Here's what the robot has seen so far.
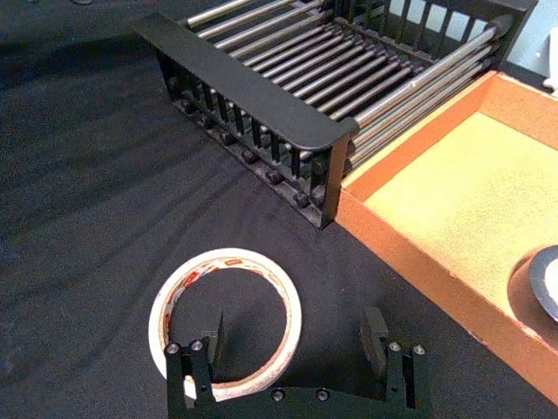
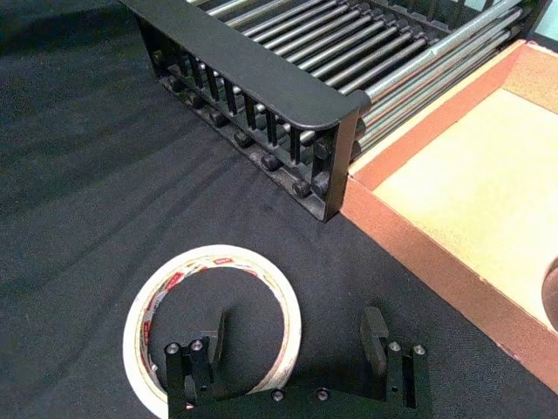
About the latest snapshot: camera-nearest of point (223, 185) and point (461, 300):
point (461, 300)
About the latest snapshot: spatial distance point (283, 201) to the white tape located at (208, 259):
2.5 in
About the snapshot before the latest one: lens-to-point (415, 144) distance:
10.5 in
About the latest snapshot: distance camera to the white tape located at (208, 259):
7.8 in
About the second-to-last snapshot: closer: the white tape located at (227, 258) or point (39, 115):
the white tape located at (227, 258)
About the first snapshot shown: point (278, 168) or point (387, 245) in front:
point (387, 245)
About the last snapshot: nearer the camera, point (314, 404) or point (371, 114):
point (314, 404)
